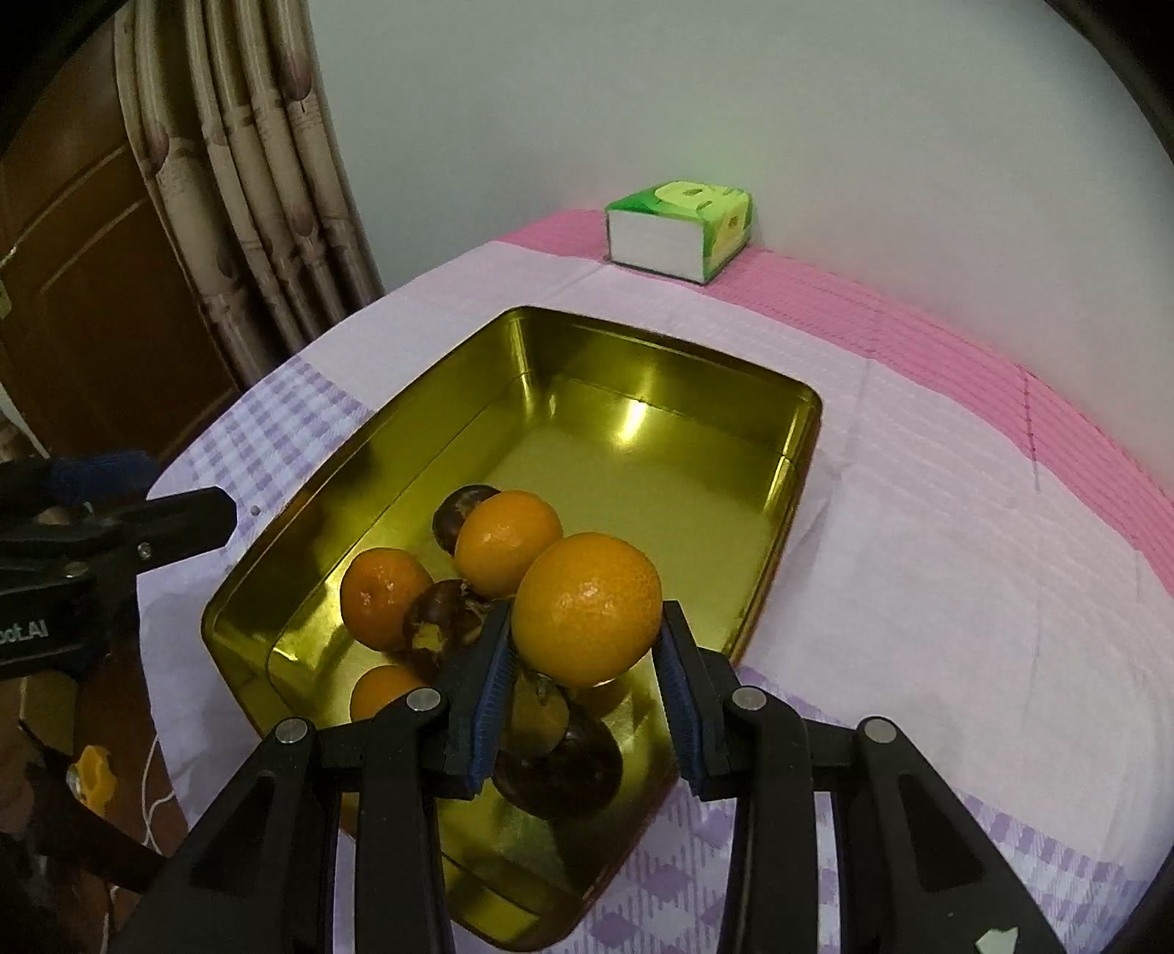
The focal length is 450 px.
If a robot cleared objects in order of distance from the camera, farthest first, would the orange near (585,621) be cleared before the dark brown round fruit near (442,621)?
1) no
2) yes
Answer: 1
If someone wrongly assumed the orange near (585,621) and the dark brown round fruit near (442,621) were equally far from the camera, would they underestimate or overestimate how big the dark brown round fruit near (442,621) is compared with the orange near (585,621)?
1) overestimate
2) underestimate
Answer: 2
